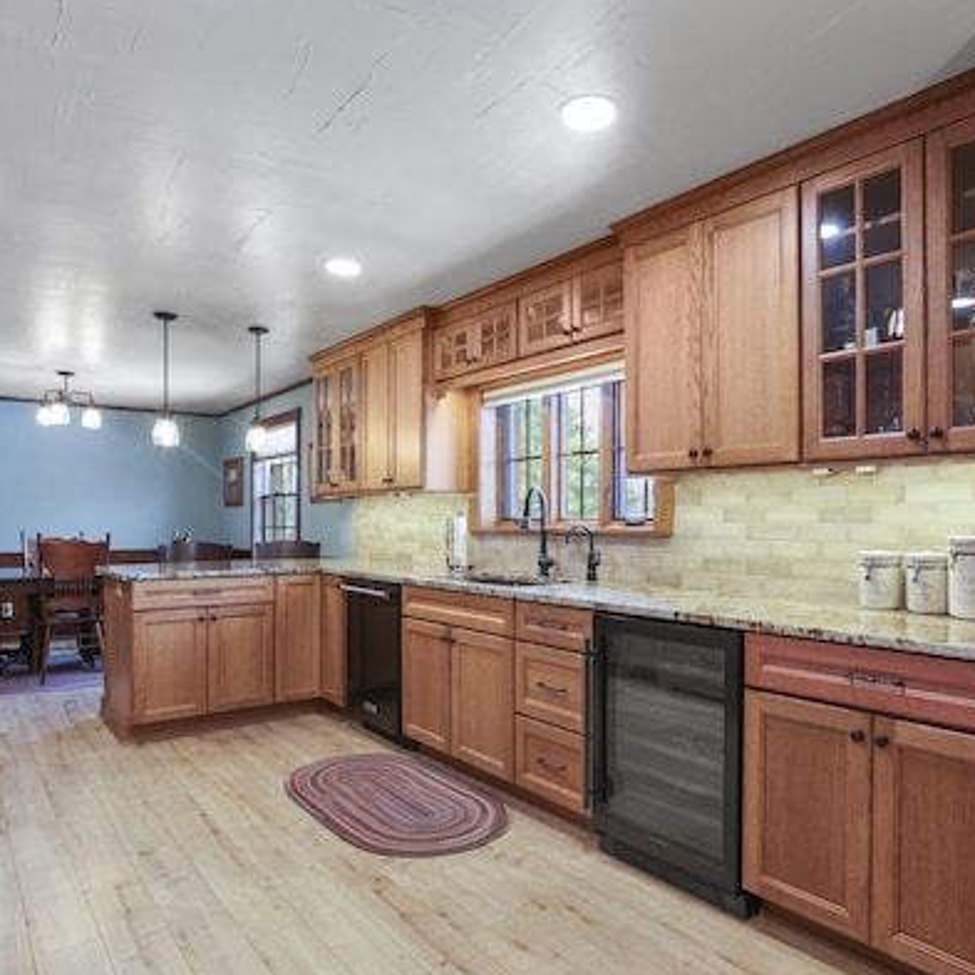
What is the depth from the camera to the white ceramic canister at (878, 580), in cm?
246.7
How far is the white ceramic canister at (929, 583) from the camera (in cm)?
233.4
